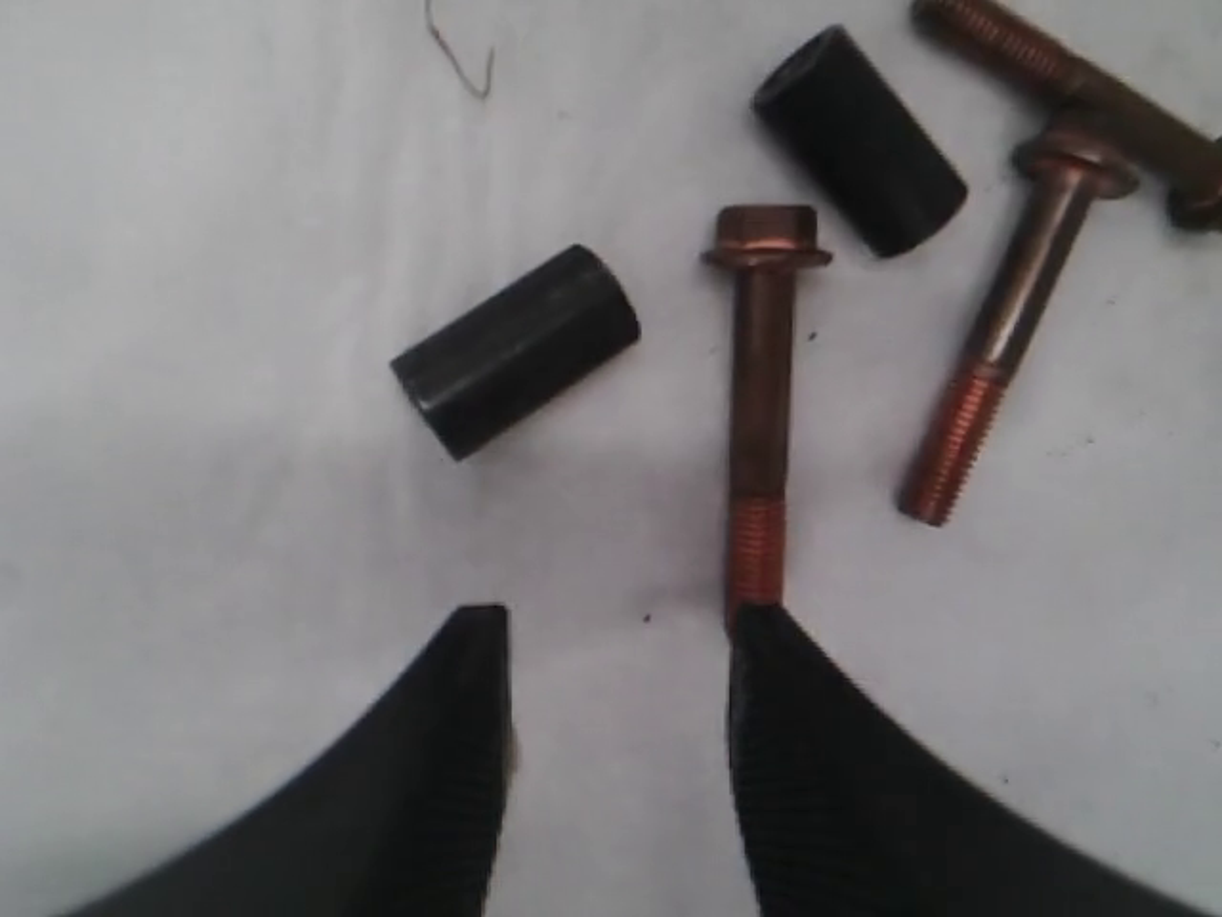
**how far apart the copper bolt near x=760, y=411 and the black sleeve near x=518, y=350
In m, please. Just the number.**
0.043

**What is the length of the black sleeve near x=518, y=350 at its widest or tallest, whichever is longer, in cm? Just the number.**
3.5

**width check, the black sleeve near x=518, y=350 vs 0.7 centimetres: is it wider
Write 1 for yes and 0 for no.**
1

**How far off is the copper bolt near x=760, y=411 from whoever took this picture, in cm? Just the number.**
15.4

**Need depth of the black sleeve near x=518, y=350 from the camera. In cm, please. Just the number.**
13.6

